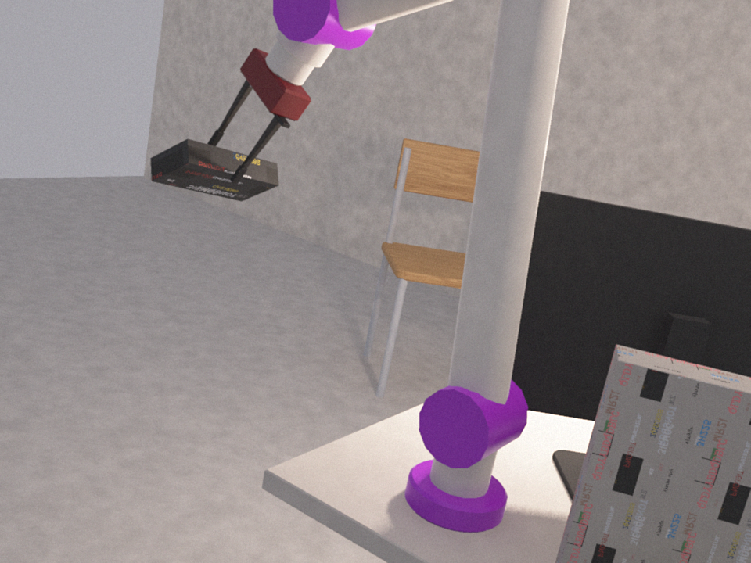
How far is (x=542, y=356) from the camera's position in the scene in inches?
48.56

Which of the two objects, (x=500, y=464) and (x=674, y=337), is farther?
(x=500, y=464)

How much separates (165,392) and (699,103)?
2.45m

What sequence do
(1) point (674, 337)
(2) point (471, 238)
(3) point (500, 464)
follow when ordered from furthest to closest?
1. (3) point (500, 464)
2. (1) point (674, 337)
3. (2) point (471, 238)

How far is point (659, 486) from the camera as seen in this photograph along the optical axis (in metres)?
0.94

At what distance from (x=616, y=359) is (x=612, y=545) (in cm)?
21.2

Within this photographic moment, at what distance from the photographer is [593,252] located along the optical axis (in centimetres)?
119.3

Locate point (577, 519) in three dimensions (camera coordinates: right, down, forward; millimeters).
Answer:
(224, 264, 971)

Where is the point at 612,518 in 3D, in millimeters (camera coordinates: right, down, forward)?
(261, 261, 961)

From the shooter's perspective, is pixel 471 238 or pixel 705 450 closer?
pixel 705 450

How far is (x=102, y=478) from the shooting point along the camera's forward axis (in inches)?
86.83

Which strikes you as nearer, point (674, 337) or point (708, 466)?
point (708, 466)

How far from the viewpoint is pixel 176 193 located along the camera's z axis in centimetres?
556.0

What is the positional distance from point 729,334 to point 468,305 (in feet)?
1.38

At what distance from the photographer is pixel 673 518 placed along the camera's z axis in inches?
37.24

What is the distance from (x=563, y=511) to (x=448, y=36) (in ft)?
11.39

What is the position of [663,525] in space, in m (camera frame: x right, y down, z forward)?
(0.313, 0.265, 0.950)

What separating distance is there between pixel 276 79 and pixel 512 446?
0.66 m

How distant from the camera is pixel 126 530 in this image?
201.2cm

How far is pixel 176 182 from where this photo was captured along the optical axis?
4.275ft

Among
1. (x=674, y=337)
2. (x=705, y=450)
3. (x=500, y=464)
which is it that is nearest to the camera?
(x=705, y=450)

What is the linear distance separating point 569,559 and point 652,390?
0.22 meters

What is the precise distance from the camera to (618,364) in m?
0.92
